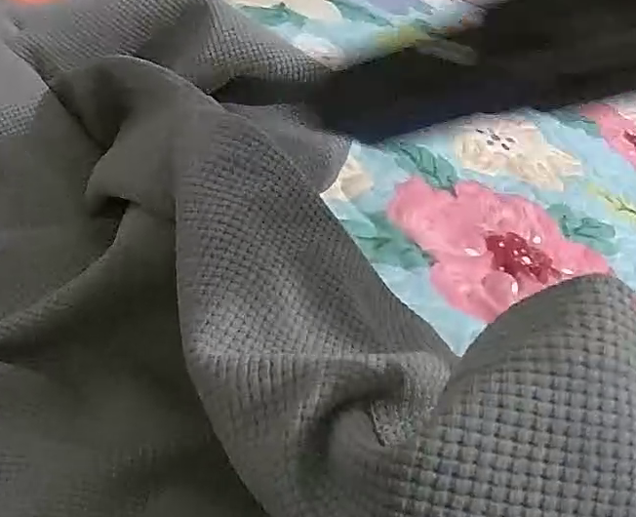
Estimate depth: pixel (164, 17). That's 32.0 centimeters.
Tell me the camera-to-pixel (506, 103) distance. Roughly 14.7 centimeters from the viewpoint.
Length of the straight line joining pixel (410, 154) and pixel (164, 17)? Roughly 20.3 centimeters in a straight line.
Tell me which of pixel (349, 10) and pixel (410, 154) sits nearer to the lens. That would be pixel (410, 154).
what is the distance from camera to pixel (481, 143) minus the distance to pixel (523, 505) By about 43.8 centimeters.
